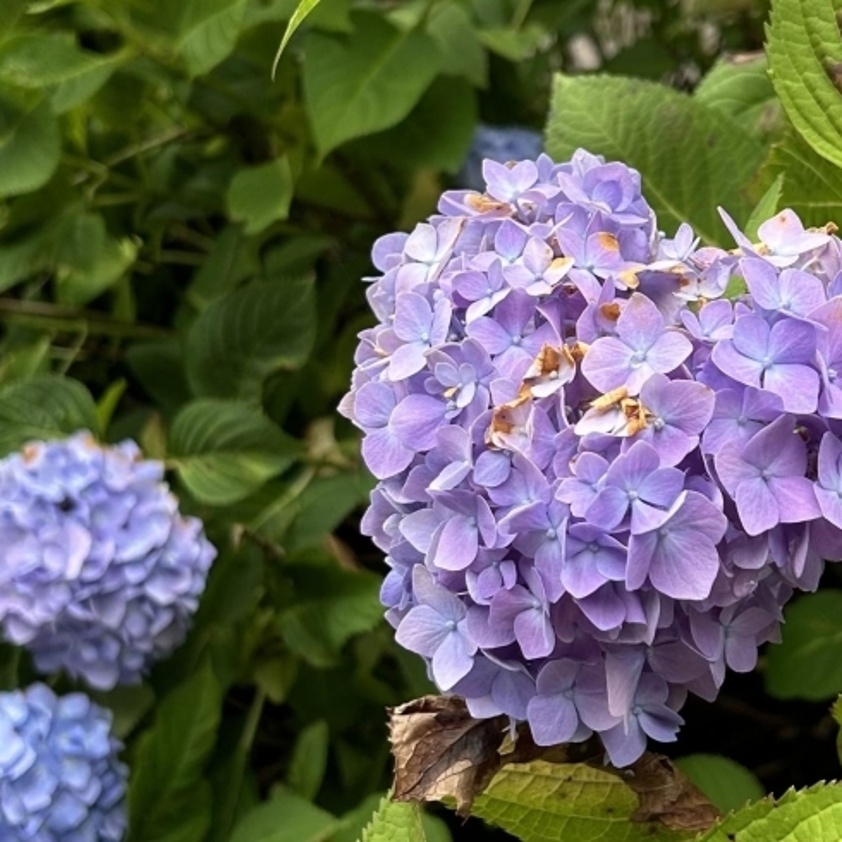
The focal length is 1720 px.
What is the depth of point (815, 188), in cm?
51.9
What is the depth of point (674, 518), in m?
0.388
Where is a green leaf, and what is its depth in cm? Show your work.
Pixel: (658, 146)
Edges: (555, 90), (751, 207)
Apparent size = sqrt((751 - 555)**2 + (207 - 90)**2) = 228 px
Actual size ~ 7.5 cm
Depth = focal length * actual size / apparent size = 1720 * 7.5 / 228 = 56.6 cm
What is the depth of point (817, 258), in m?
0.417
